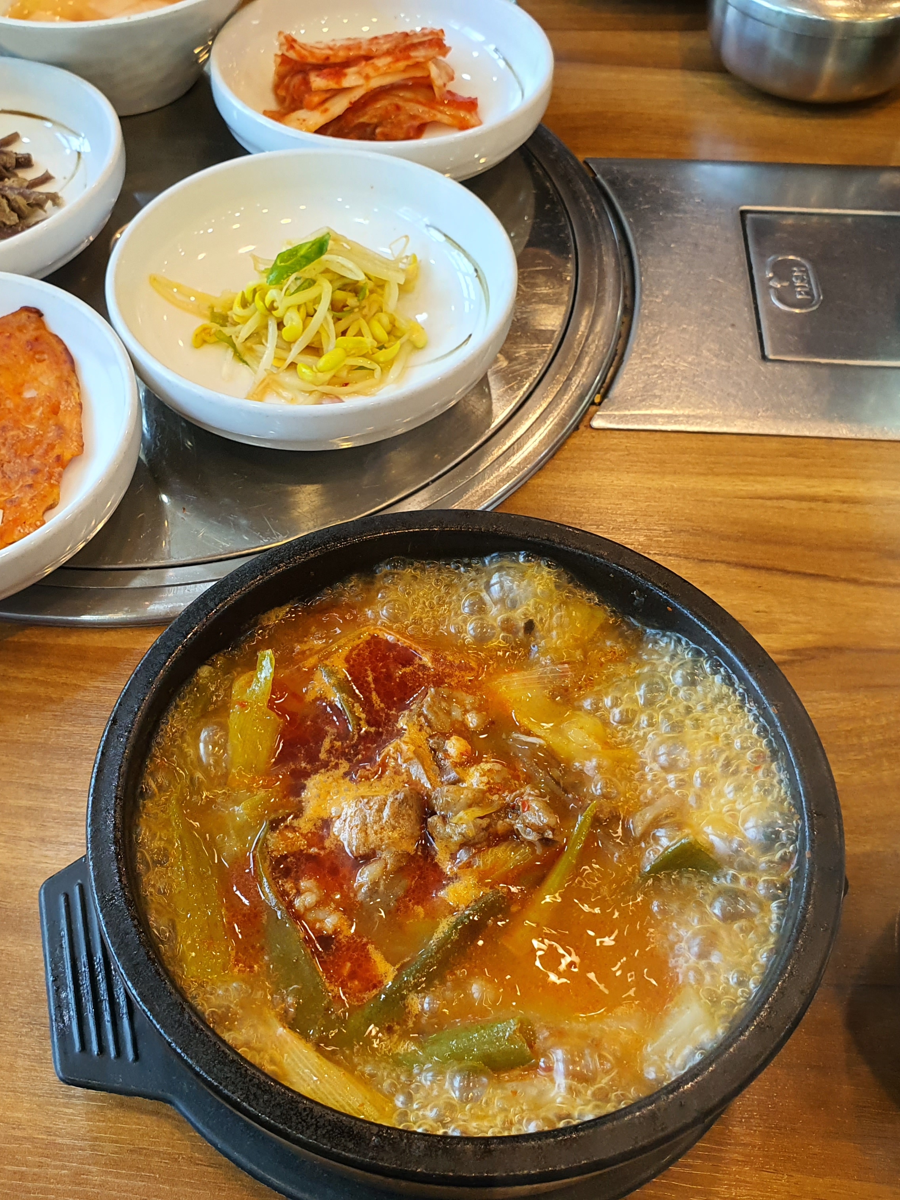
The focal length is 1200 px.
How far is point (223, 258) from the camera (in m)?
0.421
